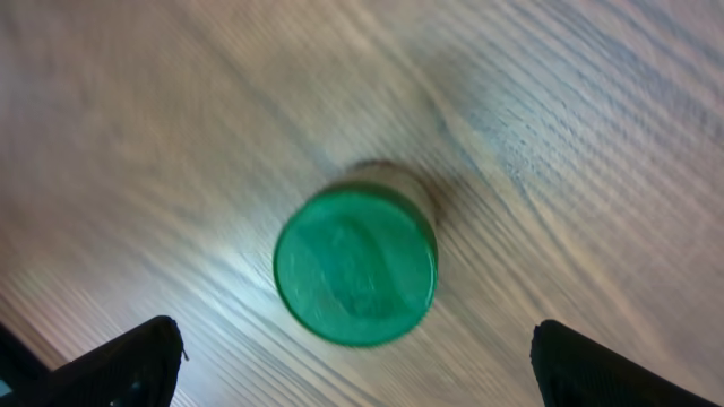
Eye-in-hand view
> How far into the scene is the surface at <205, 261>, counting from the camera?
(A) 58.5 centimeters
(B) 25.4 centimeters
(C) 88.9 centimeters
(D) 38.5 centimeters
B
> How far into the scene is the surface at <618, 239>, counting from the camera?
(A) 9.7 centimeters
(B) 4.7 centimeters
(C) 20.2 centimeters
C
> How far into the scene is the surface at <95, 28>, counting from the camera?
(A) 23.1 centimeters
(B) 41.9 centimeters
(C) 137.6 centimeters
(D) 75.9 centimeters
A
